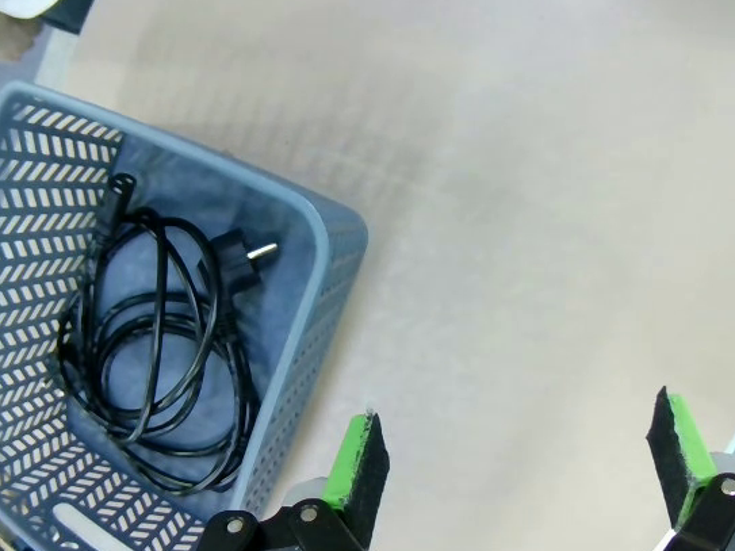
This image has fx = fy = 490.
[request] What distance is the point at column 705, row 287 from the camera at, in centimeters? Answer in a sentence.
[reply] The point at column 705, row 287 has a depth from the camera of 26.3 cm.
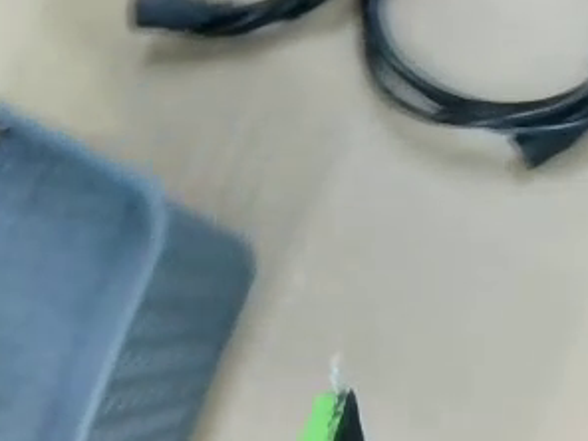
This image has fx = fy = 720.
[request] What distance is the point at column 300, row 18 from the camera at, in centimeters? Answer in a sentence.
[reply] The point at column 300, row 18 has a depth from the camera of 40.2 cm.
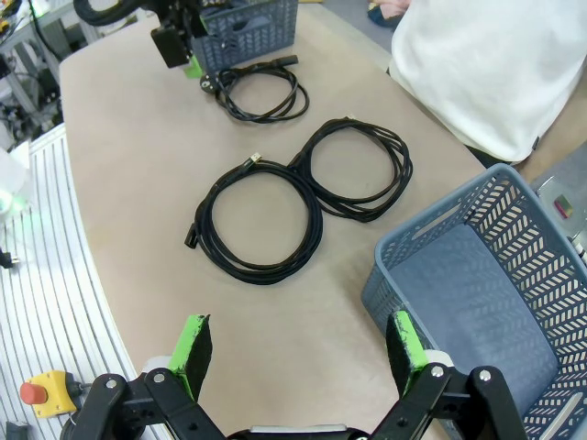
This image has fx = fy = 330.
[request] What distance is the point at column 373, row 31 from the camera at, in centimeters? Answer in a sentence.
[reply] The point at column 373, row 31 has a depth from the camera of 212.4 cm.
